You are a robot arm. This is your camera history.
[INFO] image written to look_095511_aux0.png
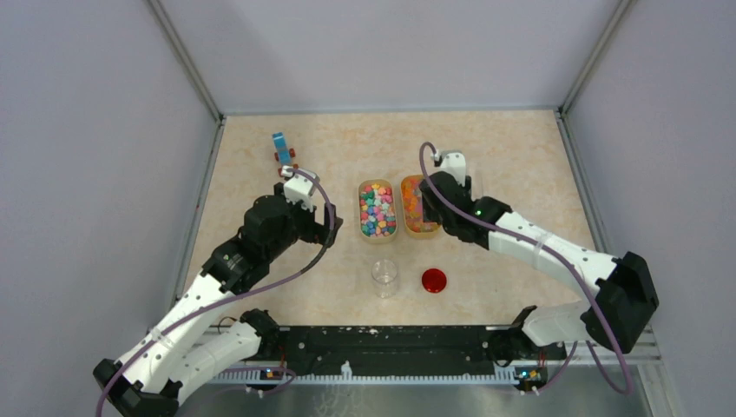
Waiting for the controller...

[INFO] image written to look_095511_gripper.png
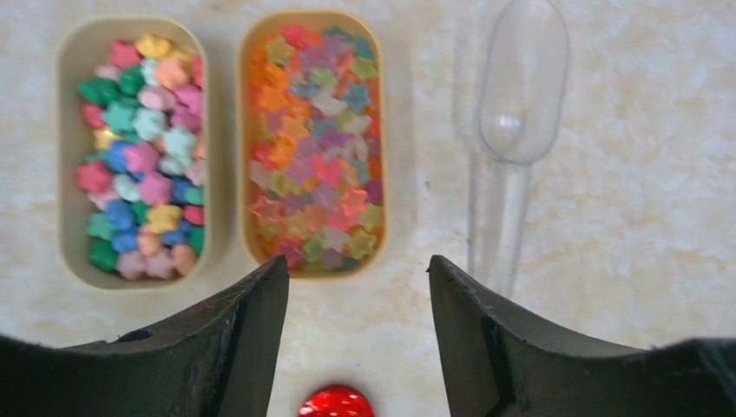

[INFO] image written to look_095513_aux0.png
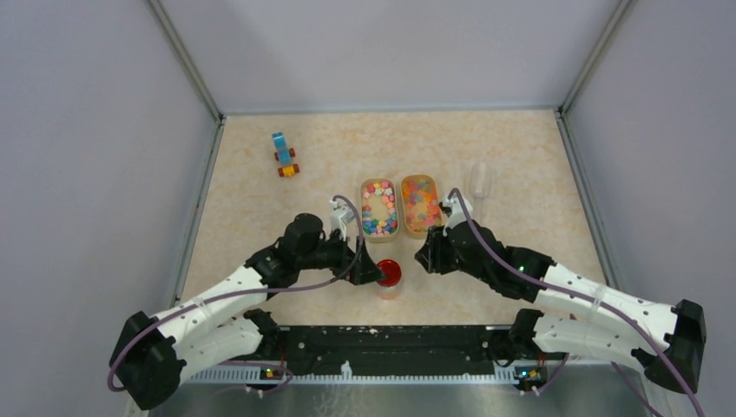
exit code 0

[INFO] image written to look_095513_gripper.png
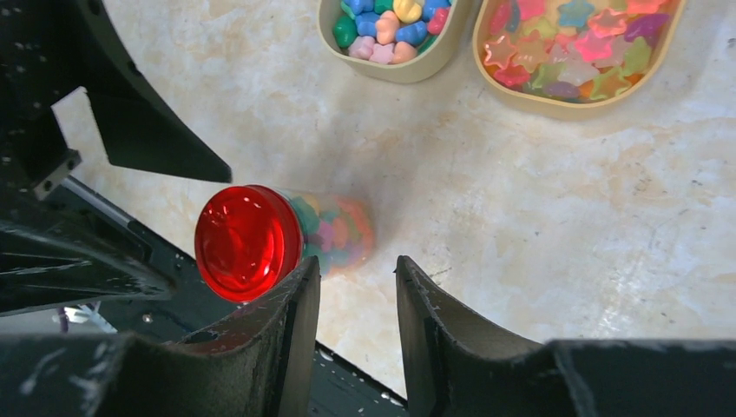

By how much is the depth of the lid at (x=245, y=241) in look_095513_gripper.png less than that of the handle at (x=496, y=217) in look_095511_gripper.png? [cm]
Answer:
11.4 centimetres.
